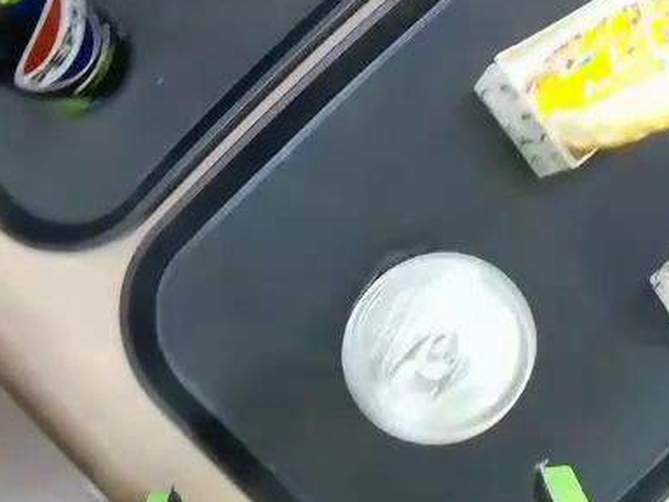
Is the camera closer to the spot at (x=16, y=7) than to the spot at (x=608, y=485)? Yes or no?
Yes.
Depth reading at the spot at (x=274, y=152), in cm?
28.4cm.
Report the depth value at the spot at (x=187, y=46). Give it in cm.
28.4cm.
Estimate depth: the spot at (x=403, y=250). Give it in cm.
28.3cm.
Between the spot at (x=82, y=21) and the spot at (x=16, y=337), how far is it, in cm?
16.4cm.
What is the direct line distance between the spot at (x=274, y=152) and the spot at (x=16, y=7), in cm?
13.3cm.
